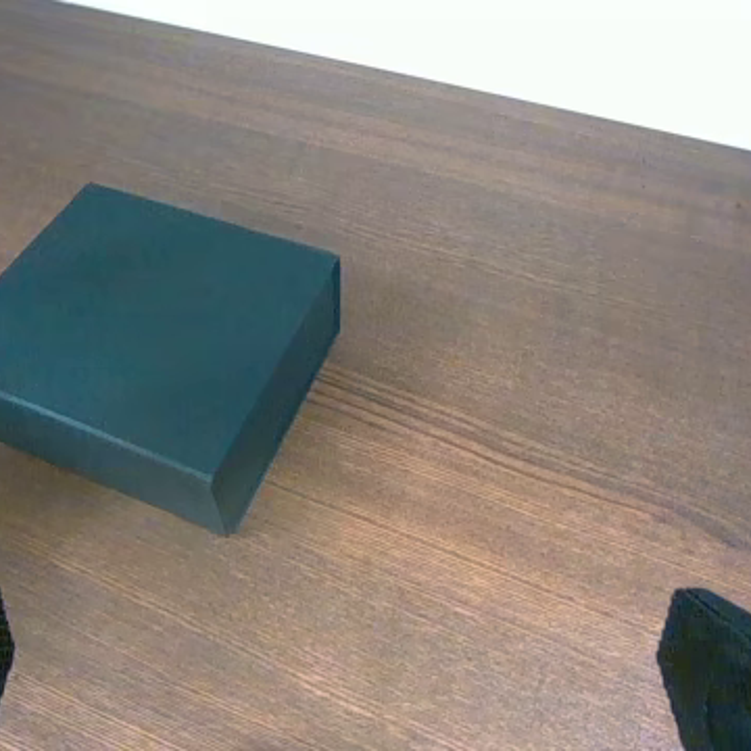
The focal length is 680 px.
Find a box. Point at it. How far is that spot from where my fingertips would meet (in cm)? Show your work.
Where the fingertips would meet: at (332, 621), depth ≈ 9.5 cm
Box: at (128, 357), depth ≈ 40.9 cm
Forward = object depth − fingertip depth = 40.9 − 9.5 = 31.4 cm
Right of the fingertips ≈ -12.4 cm
Down from the fingertips ≈ -4.4 cm
Distance = √(forward² + right² + down²) = √(31.4² + (-12.4)² + (-4.4)²) = 34.0 cm
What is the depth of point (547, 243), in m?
0.578
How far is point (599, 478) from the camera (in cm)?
45.4
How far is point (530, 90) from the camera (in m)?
0.692
